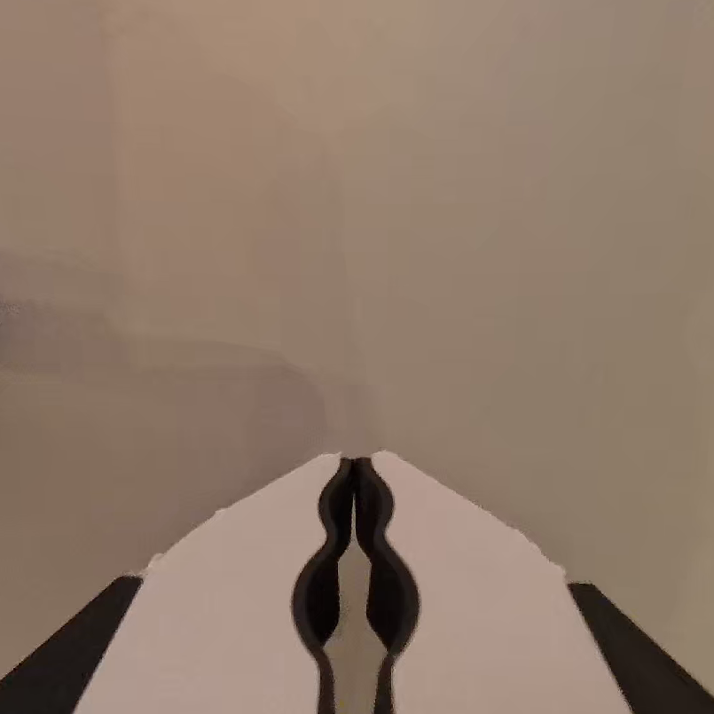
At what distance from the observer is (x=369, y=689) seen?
15.9 cm

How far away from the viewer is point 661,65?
0.15 metres

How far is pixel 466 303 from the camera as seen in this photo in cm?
15.8

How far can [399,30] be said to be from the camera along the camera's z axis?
0.535ft

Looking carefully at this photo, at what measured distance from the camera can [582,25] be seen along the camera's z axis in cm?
15.6

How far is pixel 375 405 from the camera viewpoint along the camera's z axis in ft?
0.53

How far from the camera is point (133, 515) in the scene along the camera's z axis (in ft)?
0.56

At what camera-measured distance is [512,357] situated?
15.6 centimetres

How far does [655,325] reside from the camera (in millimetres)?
151
